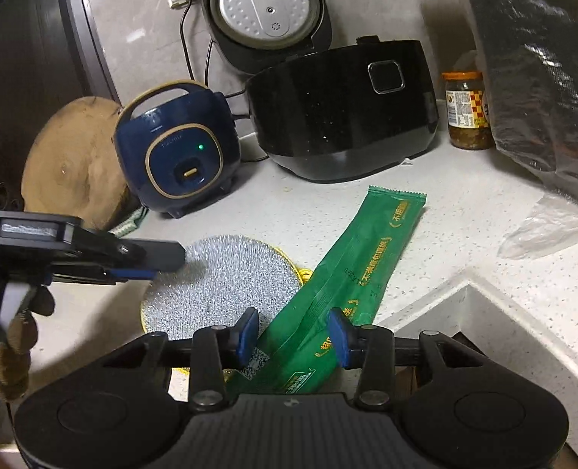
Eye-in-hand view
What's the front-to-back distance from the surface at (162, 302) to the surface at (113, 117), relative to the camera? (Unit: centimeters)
It's 30.6 centimeters farther away.
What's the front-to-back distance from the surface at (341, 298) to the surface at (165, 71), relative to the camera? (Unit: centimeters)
It's 34.3 centimeters farther away.
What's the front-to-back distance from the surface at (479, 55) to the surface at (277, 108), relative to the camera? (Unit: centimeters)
It's 14.9 centimeters farther away.
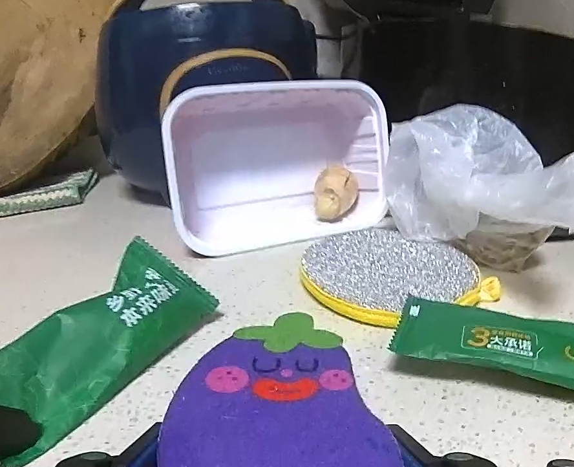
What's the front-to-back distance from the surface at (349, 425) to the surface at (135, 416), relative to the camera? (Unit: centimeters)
It's 6.4 centimeters farther away.
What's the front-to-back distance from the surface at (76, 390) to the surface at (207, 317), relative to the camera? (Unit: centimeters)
It's 7.5 centimeters farther away.
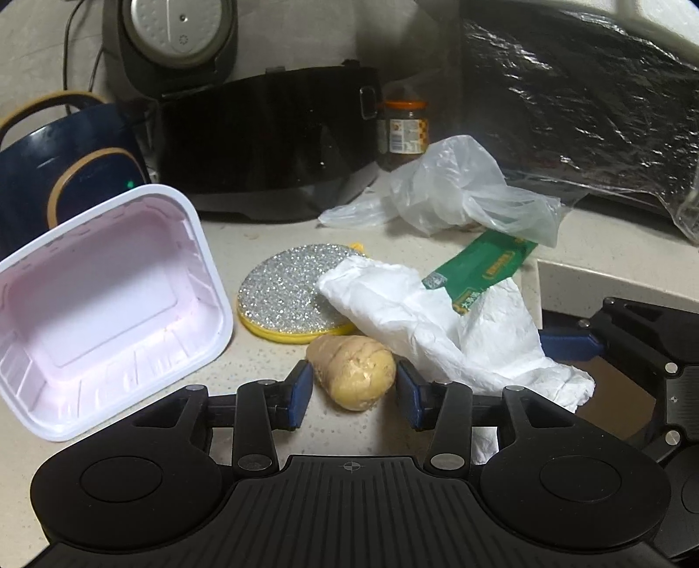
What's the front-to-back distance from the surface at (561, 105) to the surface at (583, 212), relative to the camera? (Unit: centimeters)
It's 6.5 centimeters farther away.
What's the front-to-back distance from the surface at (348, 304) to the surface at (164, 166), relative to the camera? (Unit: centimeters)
It's 19.3 centimeters farther away.
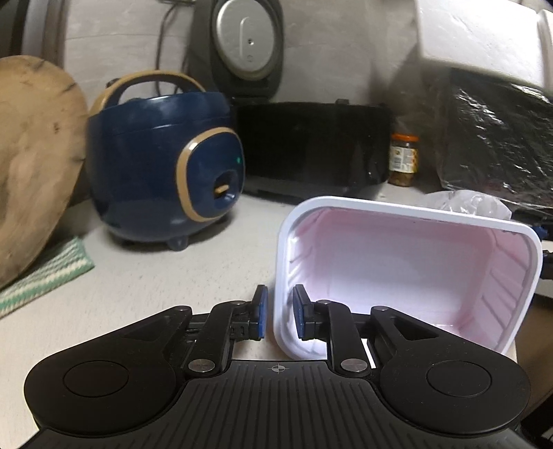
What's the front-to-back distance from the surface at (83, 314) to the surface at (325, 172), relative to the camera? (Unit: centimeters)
It's 17.9 centimeters farther away.
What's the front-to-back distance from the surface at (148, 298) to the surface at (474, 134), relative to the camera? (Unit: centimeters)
It's 12.2 centimeters farther away.
